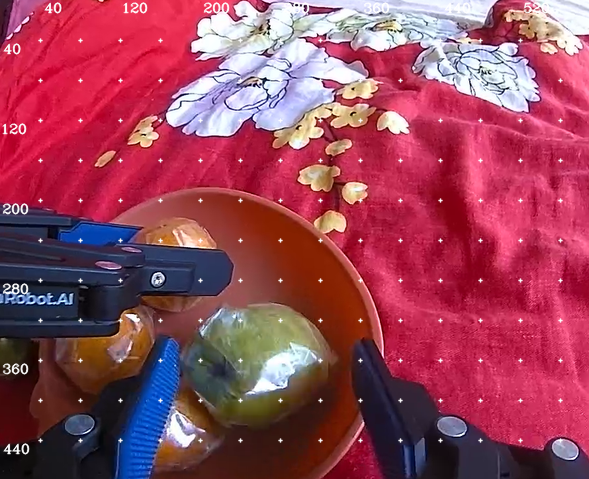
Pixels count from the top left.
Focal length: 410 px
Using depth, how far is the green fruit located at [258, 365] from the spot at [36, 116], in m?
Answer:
0.336m
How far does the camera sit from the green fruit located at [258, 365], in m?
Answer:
0.118m
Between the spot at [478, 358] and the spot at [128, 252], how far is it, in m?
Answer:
0.126m
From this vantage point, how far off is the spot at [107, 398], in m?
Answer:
0.082m
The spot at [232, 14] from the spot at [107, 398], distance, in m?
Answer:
0.462m
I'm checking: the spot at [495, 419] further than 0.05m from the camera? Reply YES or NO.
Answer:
YES
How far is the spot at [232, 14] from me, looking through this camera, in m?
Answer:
0.428m
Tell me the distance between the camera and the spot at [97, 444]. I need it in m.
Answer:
0.067m
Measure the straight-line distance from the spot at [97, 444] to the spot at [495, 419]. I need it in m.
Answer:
0.118m
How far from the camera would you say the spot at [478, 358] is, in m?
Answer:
0.134m
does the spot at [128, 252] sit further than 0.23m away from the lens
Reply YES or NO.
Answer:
NO
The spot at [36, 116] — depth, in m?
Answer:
0.311m
